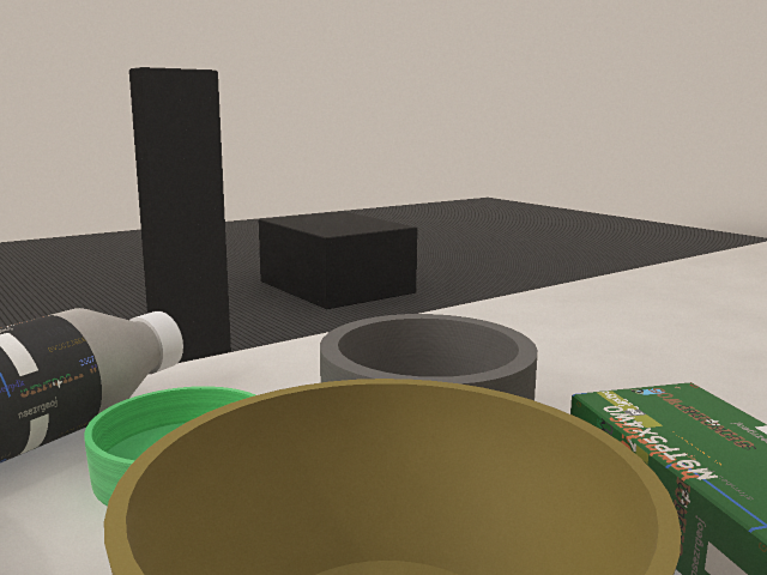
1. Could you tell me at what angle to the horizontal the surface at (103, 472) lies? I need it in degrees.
88
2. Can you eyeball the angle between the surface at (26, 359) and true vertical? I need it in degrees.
43
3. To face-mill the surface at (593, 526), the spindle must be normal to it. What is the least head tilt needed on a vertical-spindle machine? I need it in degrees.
67
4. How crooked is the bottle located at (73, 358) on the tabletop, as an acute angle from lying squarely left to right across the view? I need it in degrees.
58
